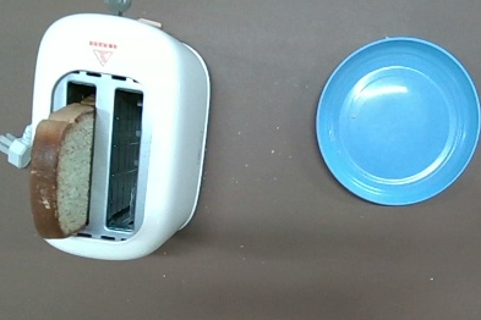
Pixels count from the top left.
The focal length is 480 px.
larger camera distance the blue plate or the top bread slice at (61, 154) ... the blue plate
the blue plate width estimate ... 19.7 cm
